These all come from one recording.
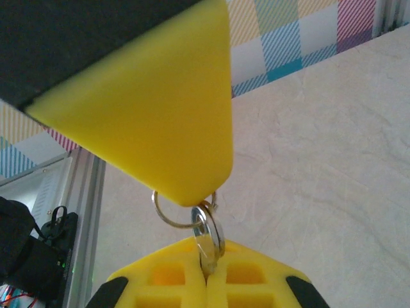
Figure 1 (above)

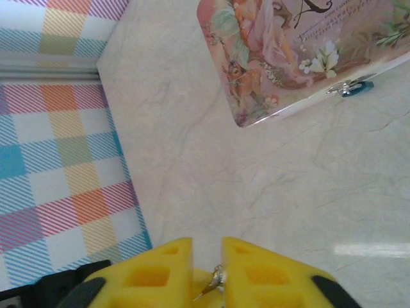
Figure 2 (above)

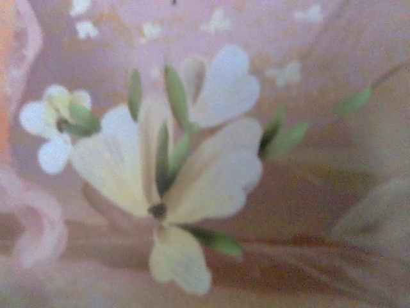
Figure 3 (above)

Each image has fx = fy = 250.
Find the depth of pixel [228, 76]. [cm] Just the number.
11.8

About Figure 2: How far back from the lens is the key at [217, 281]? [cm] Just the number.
9.7

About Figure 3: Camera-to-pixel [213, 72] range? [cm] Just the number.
11.9

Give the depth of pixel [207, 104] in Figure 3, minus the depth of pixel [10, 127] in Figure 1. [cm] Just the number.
-42.6

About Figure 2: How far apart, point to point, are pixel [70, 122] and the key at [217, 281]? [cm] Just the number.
81.0

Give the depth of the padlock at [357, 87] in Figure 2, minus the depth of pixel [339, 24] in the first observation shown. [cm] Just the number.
-30.8

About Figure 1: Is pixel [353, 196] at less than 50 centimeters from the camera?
yep

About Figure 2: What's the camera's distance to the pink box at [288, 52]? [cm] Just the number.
25.5

